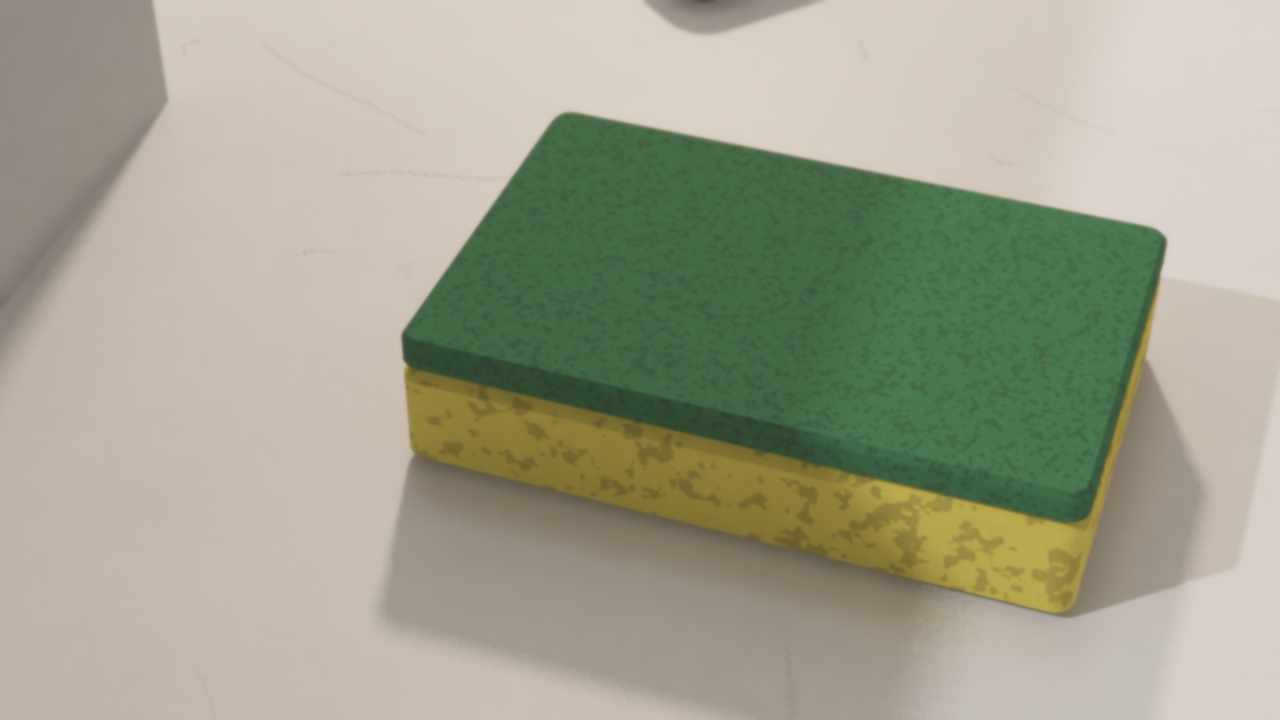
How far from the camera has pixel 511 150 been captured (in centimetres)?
42.4

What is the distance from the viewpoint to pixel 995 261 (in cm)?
35.4

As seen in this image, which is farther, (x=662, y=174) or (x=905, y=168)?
(x=905, y=168)

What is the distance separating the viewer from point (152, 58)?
0.427 m

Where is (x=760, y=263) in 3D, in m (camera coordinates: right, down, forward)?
(0.019, -0.015, 0.354)

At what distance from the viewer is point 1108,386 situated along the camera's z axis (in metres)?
0.330

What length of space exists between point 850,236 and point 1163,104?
108 mm

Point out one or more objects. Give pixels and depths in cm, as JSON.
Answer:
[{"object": "sponge", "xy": [793, 354], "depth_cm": 33.6}]

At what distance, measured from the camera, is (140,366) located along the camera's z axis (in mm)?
373

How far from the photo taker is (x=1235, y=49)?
452mm

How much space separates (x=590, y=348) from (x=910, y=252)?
5.7 cm

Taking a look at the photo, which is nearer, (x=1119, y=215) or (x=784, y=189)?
(x=784, y=189)

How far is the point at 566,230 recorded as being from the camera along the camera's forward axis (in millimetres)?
361

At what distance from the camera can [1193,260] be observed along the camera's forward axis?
39.7 centimetres

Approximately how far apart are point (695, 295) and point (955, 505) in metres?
0.055

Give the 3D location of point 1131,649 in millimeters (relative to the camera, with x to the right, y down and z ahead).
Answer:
(72, 42, 323)

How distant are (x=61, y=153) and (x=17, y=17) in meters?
0.031

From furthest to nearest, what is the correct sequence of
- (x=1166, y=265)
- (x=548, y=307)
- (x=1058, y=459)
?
(x=1166, y=265) → (x=548, y=307) → (x=1058, y=459)
